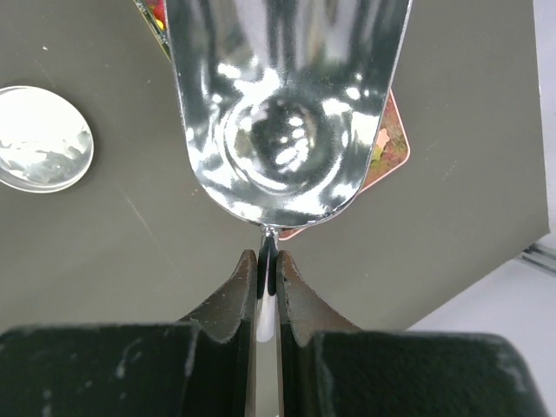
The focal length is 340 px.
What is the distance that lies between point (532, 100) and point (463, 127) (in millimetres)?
117

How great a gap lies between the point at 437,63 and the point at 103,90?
13.96 inches

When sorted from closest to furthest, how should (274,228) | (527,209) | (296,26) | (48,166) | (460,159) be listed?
(296,26) < (274,228) < (48,166) < (460,159) < (527,209)

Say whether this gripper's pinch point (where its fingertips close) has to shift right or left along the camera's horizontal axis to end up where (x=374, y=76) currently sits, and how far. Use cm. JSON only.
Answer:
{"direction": "right", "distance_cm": 3.4}

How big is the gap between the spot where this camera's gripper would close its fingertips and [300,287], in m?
0.051

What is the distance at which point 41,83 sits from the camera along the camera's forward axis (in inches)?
10.83

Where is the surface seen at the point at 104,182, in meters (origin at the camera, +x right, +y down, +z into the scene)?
(-0.161, -0.027, 0.314)

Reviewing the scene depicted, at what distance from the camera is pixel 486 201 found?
1.586 feet

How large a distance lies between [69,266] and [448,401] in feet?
1.211

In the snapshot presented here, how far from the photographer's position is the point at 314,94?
4.28 inches

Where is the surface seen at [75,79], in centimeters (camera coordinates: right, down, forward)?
(-17.0, -11.1, 28.2)

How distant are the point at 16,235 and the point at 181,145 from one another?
0.168 m

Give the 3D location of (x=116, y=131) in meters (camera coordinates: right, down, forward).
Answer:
(-0.145, -0.072, 0.304)

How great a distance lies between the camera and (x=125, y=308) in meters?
0.358

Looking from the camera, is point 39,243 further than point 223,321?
Yes

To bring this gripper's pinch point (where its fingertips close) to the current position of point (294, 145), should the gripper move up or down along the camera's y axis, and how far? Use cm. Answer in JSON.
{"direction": "up", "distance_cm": 4.2}

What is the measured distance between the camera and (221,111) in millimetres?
106

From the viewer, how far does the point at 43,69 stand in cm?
27.3

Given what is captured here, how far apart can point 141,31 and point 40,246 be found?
0.214 m

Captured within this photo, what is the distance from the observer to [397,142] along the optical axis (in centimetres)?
37.1

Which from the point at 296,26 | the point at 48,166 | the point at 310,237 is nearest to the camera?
the point at 296,26

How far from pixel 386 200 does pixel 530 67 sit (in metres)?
0.257

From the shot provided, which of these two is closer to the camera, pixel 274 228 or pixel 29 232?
pixel 274 228

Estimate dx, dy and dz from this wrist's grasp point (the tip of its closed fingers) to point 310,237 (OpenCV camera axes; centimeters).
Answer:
(4.3, 1.1, 25.6)

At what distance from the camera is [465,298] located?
0.553 metres

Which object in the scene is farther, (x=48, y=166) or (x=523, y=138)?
(x=523, y=138)

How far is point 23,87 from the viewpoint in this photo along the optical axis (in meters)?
0.266
